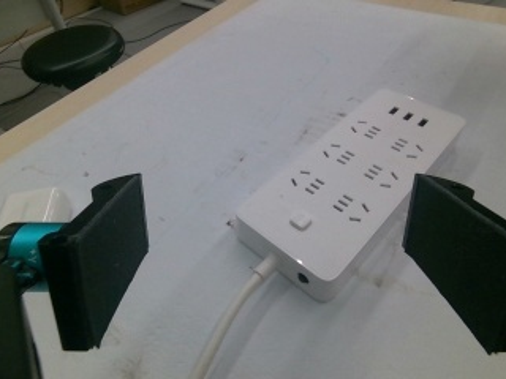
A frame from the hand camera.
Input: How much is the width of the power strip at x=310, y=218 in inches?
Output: 3.3 inches
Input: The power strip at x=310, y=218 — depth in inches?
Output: 9.6 inches
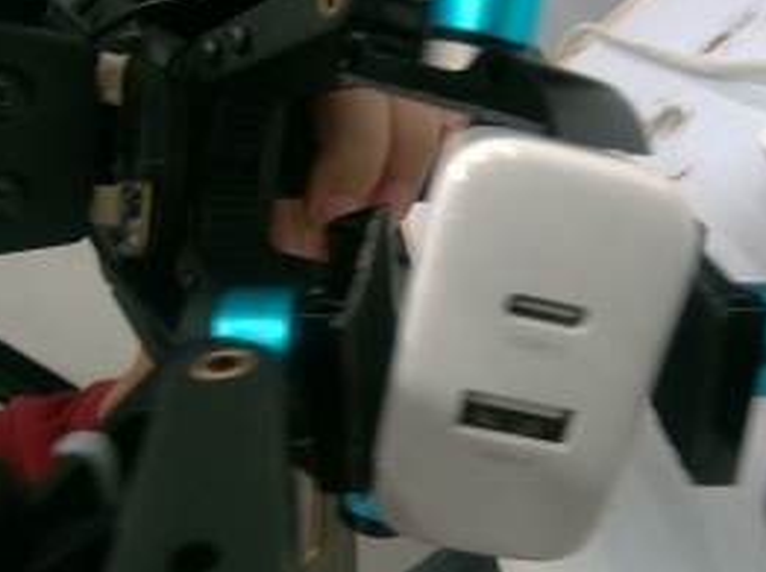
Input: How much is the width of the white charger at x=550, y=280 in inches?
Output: 1.3 inches
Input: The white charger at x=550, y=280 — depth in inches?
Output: 3.0 inches
